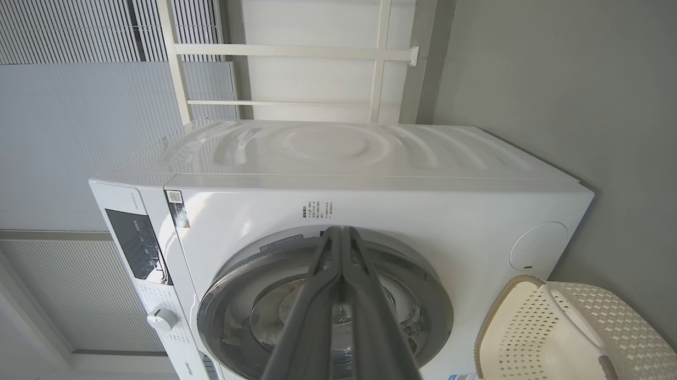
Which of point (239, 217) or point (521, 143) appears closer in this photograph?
point (239, 217)

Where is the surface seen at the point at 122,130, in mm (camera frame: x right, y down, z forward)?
(-960, -263, 1152)

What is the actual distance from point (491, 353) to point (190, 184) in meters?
0.627

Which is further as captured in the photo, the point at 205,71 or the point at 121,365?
the point at 121,365

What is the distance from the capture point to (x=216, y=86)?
1089 mm

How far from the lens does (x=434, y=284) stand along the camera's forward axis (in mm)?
405

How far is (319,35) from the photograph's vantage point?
103.1 centimetres

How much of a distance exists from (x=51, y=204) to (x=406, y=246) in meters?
1.837

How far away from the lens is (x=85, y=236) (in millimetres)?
1397

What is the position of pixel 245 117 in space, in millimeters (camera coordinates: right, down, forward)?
(-401, -313, 1153)

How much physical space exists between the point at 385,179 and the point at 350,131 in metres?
0.249

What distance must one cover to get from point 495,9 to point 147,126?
133.8cm

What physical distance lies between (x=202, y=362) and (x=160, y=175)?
1.533ft

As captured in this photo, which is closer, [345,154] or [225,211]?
[225,211]

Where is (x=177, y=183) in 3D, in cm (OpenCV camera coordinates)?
(-23.8, -1.0, 39.2)

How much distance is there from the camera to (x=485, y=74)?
2.342 ft

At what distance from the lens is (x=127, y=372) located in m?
1.852

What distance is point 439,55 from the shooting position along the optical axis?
0.917 meters

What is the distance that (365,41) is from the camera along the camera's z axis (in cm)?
103.4

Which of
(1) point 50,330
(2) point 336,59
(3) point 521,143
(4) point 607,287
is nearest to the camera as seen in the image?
(4) point 607,287

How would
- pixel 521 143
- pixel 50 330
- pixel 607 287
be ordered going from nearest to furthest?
pixel 607 287 < pixel 521 143 < pixel 50 330

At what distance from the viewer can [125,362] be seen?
1.895 metres

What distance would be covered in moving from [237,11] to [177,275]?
0.993 meters
